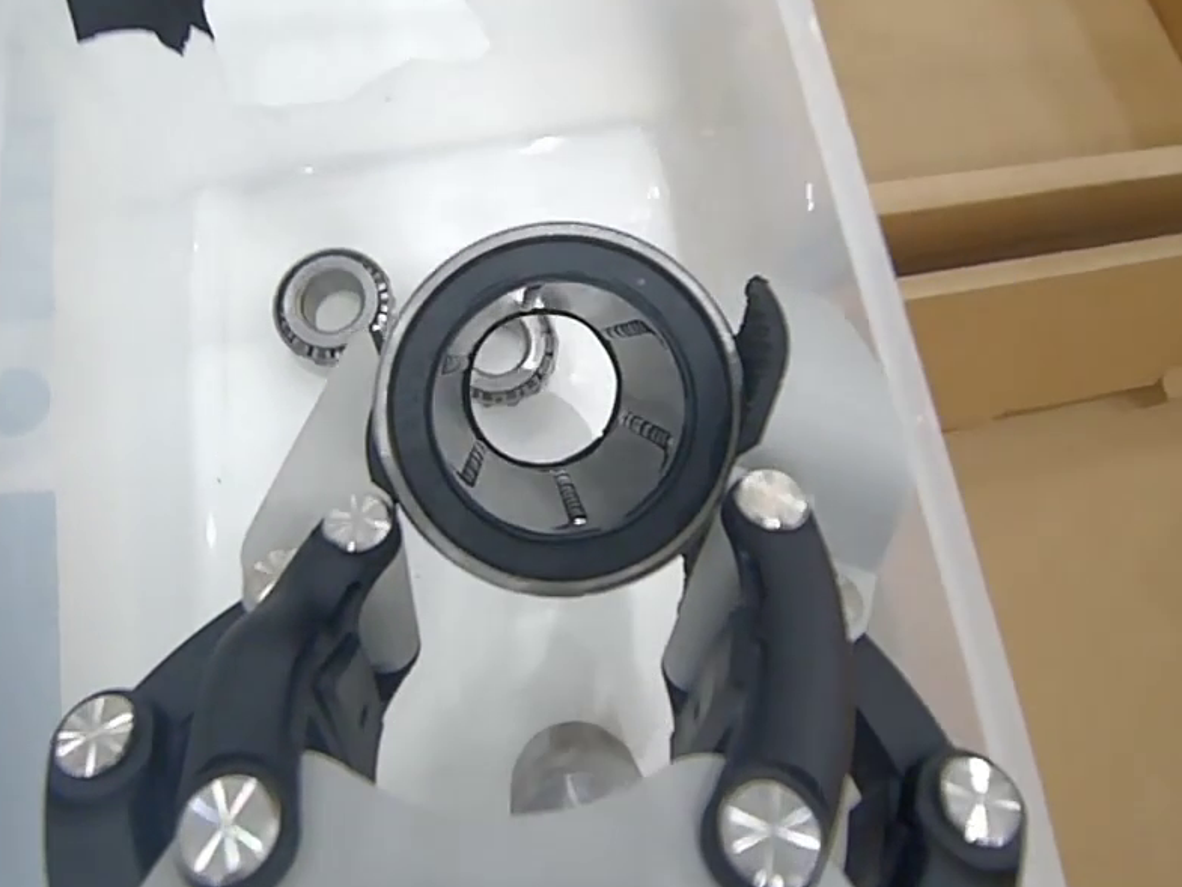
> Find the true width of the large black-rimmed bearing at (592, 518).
5.1 cm.
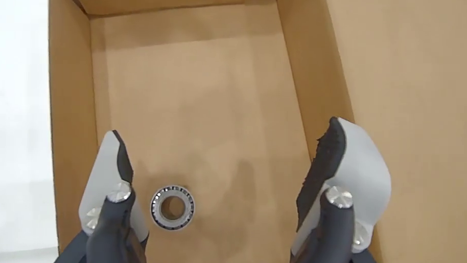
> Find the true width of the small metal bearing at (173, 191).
3.6 cm.
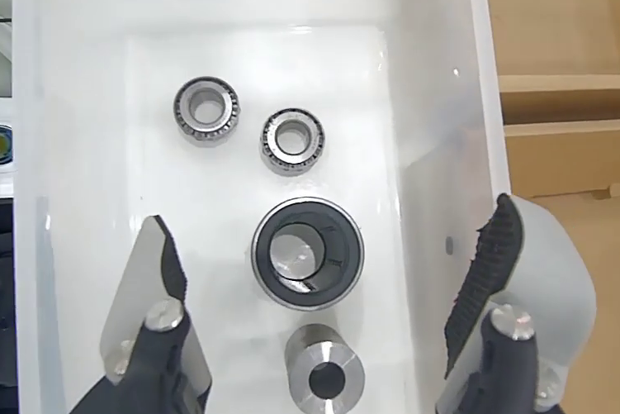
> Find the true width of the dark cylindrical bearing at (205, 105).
3.8 cm.
